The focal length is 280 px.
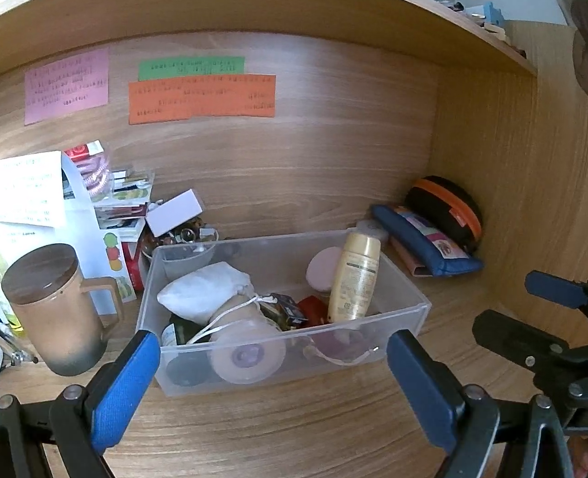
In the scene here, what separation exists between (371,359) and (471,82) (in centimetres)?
46.9

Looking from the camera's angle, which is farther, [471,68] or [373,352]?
[471,68]

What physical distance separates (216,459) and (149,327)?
0.408 ft

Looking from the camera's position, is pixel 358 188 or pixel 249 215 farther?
pixel 358 188

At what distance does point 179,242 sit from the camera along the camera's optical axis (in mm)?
343

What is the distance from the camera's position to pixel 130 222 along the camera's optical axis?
296 millimetres

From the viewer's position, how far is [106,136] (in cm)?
31.3

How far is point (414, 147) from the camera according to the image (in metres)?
0.484

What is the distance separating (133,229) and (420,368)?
315mm

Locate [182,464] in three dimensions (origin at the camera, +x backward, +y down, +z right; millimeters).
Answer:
(-154, 176, -84)

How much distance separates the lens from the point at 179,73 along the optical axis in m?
0.311

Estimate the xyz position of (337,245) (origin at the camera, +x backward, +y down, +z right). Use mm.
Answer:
(-370, 9, 57)

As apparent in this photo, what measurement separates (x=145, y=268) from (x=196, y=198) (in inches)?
4.65

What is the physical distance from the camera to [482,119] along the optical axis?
36.2 centimetres

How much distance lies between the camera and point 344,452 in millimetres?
178

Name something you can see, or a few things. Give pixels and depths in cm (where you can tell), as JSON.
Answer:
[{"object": "beige roll", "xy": [247, 351], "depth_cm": 19.9}, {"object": "clear plastic bin", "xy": [403, 319]}, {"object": "white drawstring pouch", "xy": [206, 289], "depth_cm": 24.1}, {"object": "gold bottle", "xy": [354, 278], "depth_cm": 29.1}, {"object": "lidded brown mug", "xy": [50, 310], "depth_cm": 16.4}]

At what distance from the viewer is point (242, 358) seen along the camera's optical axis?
203 mm

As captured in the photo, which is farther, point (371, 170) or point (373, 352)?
point (371, 170)
